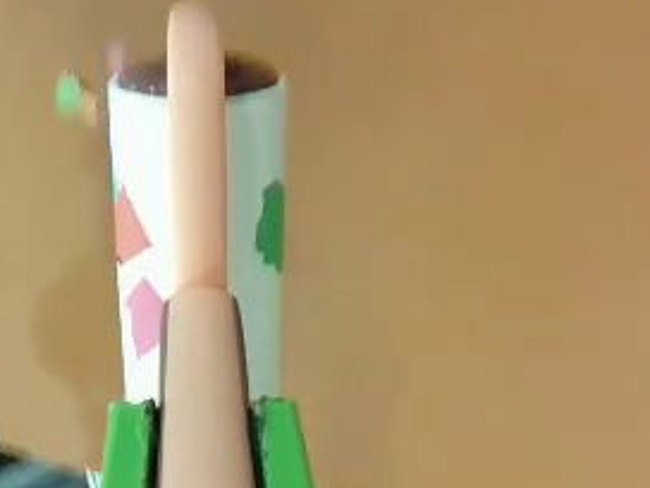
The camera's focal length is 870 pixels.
Measured in 3D, the distance from the surface at 46,312 to the lint roller at 197,230 is 727 mm.
Comparing the surface at 541,431 and the lint roller at 197,230, the smaller distance from the camera belongs to the lint roller at 197,230.
Measured in 3D, the distance from the surface at 56,455 to the surface at 495,486 is 565 mm.
Between the surface at 106,39 and the surface at 467,144, the distance is 338 mm.
In camera coordinates, the surface at 106,39 has a depth of 678 mm.
